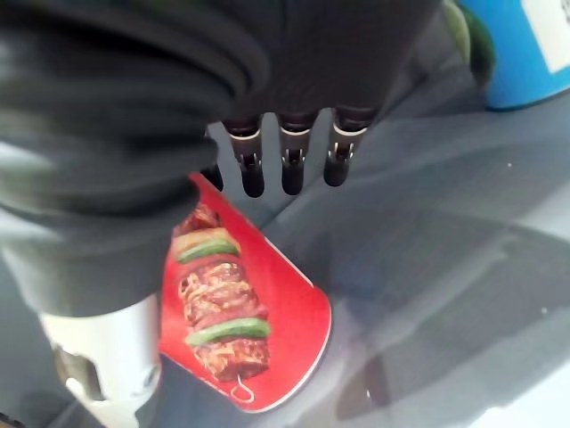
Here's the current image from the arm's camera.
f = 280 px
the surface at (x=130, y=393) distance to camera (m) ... 0.066
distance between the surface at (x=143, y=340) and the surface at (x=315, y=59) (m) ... 0.074
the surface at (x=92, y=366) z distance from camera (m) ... 0.060
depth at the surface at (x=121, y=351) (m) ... 0.061
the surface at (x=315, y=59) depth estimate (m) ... 0.065
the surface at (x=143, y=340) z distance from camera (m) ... 0.063
